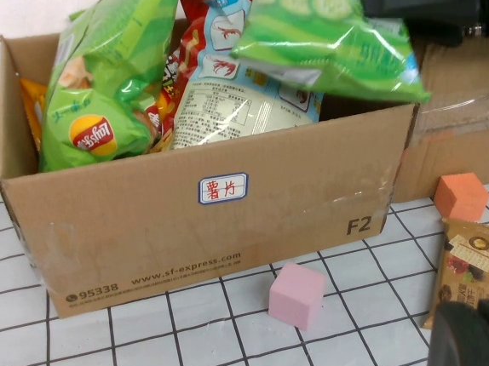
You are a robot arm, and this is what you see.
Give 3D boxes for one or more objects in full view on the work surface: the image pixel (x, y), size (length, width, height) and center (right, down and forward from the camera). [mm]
1. pink cube: [296, 296]; [40, 35, 37]; [45, 98, 424] mm

